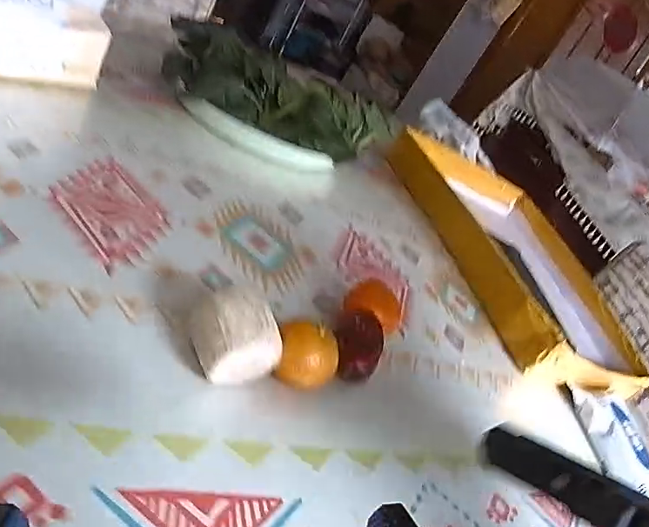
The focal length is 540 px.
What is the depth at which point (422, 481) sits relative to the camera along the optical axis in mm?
250

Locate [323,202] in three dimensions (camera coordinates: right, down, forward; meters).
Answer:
(0.000, -0.049, 0.425)

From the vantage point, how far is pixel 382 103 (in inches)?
133.59

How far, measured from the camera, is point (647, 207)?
1.369m

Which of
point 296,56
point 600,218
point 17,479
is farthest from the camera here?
point 296,56

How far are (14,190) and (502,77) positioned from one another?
287.4 centimetres

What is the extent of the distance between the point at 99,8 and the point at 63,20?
4.0 cm

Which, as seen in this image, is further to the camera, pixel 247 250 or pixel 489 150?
pixel 489 150

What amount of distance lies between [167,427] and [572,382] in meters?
0.357

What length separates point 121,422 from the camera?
0.184 metres

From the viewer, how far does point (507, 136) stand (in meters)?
1.839

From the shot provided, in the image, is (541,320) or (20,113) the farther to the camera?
(541,320)

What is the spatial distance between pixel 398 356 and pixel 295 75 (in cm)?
28.8

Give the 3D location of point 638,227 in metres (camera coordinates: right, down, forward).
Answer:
(0.925, -0.148, 1.370)

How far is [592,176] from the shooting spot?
151.9 centimetres

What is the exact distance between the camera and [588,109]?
1.574 meters

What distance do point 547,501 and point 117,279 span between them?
0.955 ft

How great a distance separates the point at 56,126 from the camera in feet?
1.039

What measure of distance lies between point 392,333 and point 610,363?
35.2cm

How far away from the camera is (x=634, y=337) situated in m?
0.736

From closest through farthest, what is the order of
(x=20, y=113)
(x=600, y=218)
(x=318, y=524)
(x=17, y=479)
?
(x=17, y=479), (x=318, y=524), (x=20, y=113), (x=600, y=218)

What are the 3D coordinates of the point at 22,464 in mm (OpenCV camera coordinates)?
(-100, 66, 149)

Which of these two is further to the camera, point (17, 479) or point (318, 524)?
point (318, 524)
